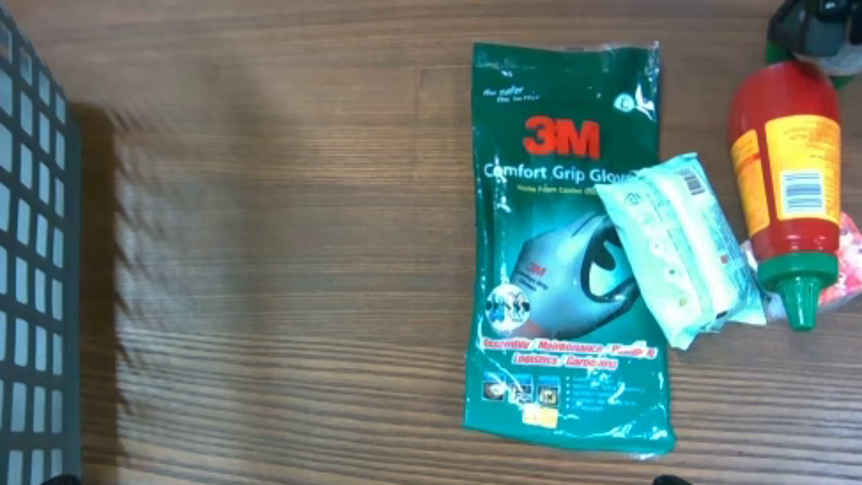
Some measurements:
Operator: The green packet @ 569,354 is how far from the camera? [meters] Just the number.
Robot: 0.379
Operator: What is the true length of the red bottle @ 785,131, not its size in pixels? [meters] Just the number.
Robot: 0.164
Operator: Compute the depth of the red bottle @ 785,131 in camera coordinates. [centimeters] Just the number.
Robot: 36.4
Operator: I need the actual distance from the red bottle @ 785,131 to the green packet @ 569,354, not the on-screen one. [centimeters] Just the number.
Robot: 19.7
